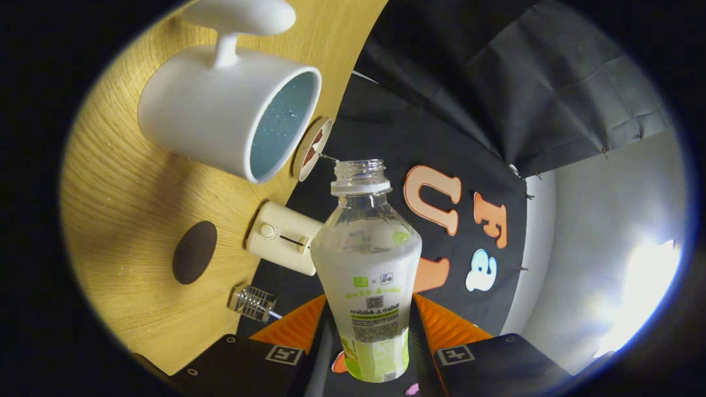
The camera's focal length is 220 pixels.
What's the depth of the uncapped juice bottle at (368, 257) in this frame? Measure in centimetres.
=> ~8.8 centimetres
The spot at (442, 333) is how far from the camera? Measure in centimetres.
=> ~8.0 centimetres
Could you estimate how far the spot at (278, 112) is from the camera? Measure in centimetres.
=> ~11.0 centimetres
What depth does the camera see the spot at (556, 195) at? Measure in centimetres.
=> ~161.7 centimetres
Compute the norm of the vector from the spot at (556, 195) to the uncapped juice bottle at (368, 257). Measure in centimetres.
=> ~272.3 centimetres
